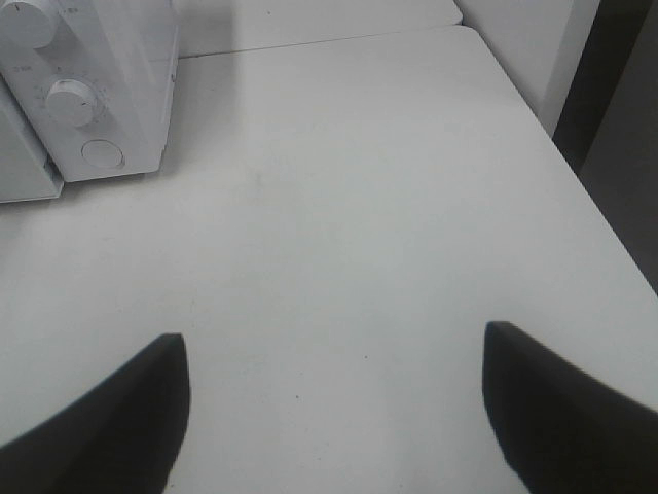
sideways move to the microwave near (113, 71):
17.6 cm to the left
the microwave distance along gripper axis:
35.7 cm
